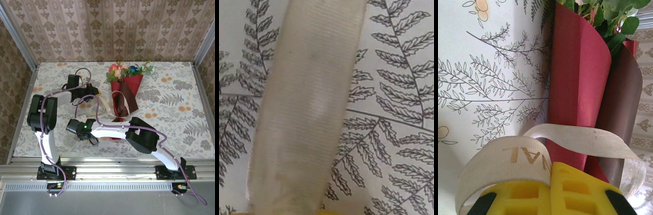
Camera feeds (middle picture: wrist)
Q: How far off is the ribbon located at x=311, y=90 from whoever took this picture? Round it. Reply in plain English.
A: The ribbon located at x=311, y=90 sits about 0.10 m away.
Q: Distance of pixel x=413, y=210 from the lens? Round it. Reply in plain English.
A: About 0.10 m.
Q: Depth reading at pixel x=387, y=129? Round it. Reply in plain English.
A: It's about 0.10 m away.
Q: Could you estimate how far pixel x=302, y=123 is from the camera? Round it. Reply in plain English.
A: Somewhere near 0.10 m.
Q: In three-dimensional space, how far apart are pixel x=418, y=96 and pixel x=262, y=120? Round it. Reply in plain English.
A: roughly 0.05 m
